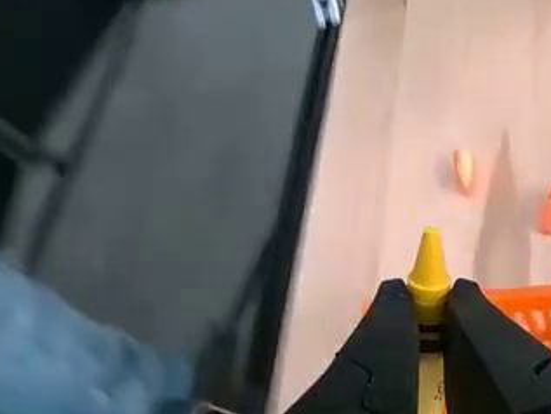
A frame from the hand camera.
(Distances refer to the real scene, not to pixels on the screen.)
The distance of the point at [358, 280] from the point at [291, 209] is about 7.2 centimetres.
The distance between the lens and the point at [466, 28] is 35.8 centimetres.
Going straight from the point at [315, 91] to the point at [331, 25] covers 6.6 centimetres.
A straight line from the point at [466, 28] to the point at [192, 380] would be 27.2 centimetres long.
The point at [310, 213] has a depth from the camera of 34.6 centimetres.
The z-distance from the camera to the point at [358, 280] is 30.4 centimetres.
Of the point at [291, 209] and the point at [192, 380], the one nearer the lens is the point at [192, 380].
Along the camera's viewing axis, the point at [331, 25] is 43.0 centimetres out.
